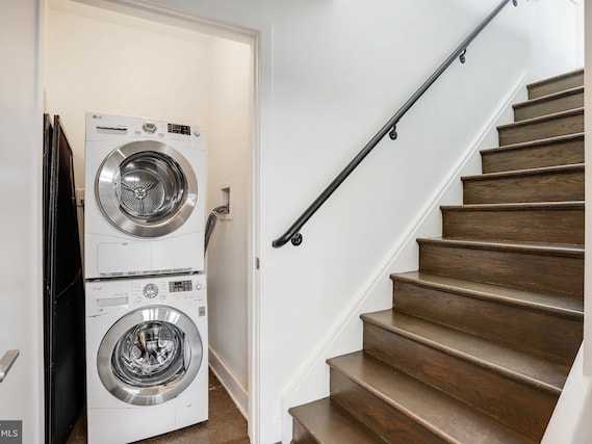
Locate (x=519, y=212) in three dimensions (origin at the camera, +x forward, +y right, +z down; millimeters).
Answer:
(1803, 1215, -51)

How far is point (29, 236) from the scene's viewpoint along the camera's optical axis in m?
1.14

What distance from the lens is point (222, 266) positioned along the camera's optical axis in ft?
8.31

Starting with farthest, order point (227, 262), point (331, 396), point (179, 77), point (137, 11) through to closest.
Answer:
1. point (179, 77)
2. point (227, 262)
3. point (331, 396)
4. point (137, 11)

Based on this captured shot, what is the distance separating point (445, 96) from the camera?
7.47 ft

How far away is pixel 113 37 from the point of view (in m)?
2.63

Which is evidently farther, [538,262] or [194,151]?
[194,151]

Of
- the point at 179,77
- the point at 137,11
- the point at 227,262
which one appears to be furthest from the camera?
the point at 179,77

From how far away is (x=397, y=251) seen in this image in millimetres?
2034

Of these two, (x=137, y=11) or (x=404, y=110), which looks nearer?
(x=137, y=11)

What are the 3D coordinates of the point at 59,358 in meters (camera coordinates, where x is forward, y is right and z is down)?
(1.57, -1.19, 0.69)

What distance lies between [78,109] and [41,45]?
149 centimetres

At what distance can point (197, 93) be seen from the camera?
293cm

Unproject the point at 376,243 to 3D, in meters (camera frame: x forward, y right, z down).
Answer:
(1.97, 0.48, 0.13)

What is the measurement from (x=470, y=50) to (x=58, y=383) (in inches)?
130

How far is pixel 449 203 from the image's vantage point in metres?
2.29

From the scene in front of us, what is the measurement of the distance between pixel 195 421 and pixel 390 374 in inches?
44.8

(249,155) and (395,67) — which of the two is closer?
(249,155)

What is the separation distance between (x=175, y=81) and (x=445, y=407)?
304 cm

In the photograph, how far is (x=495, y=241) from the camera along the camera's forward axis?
1.82 metres

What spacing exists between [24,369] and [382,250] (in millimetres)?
1752

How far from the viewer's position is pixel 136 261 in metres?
1.75

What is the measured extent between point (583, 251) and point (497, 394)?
68 cm
